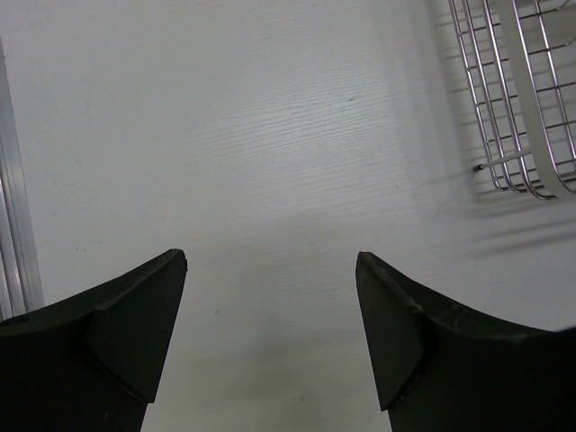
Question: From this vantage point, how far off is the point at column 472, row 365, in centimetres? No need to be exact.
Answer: The depth of the point at column 472, row 365 is 6 cm.

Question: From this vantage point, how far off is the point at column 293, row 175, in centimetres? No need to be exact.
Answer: The depth of the point at column 293, row 175 is 31 cm.

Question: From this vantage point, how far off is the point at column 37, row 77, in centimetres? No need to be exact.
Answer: The depth of the point at column 37, row 77 is 32 cm.

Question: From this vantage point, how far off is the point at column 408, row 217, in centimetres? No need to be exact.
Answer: The depth of the point at column 408, row 217 is 30 cm.

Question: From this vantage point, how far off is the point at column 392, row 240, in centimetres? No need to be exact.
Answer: The depth of the point at column 392, row 240 is 30 cm.

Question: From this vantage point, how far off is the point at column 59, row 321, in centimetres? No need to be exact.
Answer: The depth of the point at column 59, row 321 is 7 cm.

